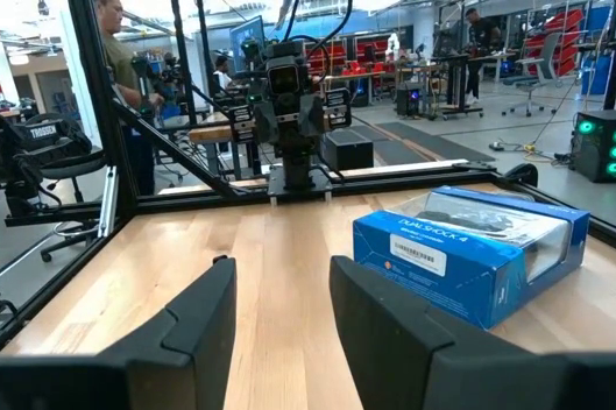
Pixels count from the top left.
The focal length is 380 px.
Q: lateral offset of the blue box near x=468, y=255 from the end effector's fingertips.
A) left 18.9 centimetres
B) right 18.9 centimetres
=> B)
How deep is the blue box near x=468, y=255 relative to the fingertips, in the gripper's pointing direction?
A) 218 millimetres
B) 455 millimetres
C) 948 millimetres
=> A)
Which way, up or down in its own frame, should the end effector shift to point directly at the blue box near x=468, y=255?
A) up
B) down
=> B)
